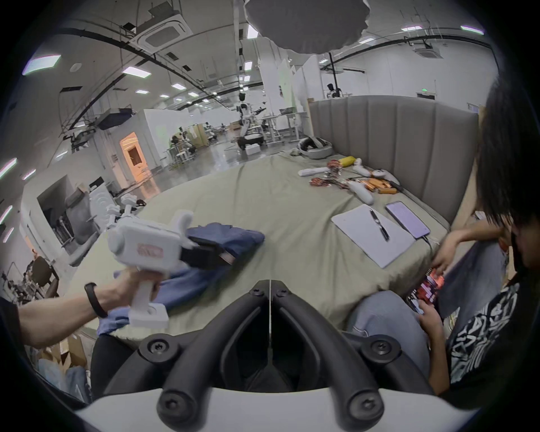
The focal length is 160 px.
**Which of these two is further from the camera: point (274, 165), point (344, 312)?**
Point (274, 165) is further away.

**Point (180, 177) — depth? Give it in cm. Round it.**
That's 369 centimeters.

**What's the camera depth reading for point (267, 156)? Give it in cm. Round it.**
116 centimeters from the camera.

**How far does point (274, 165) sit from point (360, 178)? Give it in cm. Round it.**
Best guess: 52 centimeters.

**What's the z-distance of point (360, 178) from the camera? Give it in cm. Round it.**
Roughly 61 centimeters from the viewpoint.

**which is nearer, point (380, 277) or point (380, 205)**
Should be point (380, 277).

